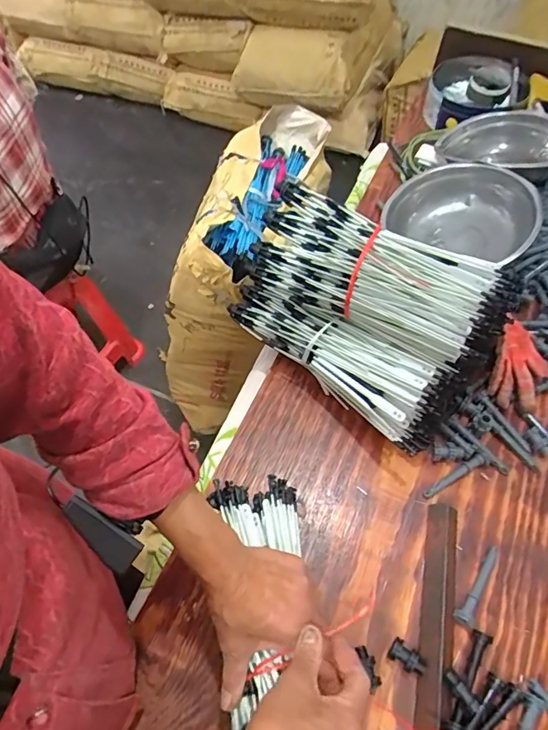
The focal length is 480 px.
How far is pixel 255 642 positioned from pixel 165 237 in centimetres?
171.0

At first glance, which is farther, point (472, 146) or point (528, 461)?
point (472, 146)

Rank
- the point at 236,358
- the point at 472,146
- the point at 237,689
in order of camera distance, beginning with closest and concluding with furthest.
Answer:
the point at 237,689, the point at 472,146, the point at 236,358

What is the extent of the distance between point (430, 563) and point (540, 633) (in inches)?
5.22

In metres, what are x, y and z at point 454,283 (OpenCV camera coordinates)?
(0.204, -0.092, 0.539)

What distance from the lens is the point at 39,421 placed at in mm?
319

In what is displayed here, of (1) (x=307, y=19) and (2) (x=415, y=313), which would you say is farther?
(1) (x=307, y=19)

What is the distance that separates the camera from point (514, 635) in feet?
1.74

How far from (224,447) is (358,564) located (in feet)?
0.74

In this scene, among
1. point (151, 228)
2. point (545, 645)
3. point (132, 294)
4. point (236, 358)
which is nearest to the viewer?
point (545, 645)

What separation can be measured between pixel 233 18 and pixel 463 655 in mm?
2441

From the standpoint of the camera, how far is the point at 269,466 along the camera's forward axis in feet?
2.06

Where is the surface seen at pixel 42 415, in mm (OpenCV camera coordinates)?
(-154, 33, 317)

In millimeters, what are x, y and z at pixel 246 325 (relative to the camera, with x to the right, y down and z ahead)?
(-40, -57, 685)

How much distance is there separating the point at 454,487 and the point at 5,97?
1.05 m

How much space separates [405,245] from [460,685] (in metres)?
0.48

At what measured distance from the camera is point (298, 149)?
1055 mm

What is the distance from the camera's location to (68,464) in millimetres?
356

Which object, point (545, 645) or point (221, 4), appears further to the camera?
point (221, 4)

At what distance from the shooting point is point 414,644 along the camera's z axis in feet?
1.69

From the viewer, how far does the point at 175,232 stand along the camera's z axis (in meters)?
1.91

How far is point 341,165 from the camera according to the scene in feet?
7.80

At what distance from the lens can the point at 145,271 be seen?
1.82m
